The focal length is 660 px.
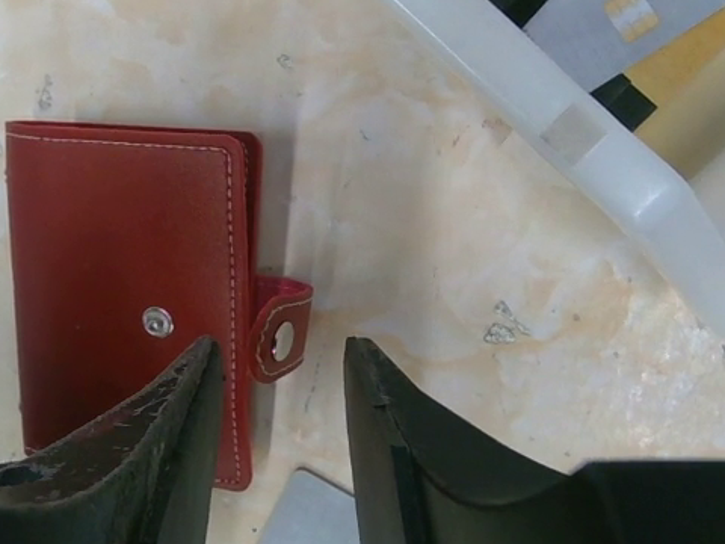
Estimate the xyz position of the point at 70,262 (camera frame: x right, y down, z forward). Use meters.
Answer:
(-0.080, -0.003, 0.172)

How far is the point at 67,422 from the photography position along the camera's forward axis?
0.190 m

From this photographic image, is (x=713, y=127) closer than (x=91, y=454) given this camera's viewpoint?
No

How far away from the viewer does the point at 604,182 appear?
0.325 feet

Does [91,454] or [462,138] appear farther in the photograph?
[462,138]

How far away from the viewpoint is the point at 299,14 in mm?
180

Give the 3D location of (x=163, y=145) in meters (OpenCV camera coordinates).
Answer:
(-0.049, -0.031, 0.156)

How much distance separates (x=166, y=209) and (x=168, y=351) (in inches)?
1.62

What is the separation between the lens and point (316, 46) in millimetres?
181

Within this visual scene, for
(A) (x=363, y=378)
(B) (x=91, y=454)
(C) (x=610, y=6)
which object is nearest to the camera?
(B) (x=91, y=454)

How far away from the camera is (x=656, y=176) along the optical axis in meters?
0.098

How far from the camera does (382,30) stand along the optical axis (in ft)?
0.581

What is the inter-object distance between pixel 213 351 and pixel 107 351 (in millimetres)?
60

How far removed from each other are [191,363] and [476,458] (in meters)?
0.061

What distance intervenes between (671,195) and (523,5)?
0.263 feet

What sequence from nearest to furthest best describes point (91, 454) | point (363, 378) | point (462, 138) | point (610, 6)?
point (91, 454) < point (363, 378) < point (610, 6) < point (462, 138)

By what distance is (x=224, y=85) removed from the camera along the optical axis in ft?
0.611

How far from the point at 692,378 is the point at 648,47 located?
0.085 m

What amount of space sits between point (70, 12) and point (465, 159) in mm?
128

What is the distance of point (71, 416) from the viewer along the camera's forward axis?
0.189 m

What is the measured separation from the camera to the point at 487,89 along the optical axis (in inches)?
3.97

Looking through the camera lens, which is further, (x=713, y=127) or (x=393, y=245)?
(x=393, y=245)

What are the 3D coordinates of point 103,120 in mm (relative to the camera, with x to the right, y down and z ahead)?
(-80, -47, 194)
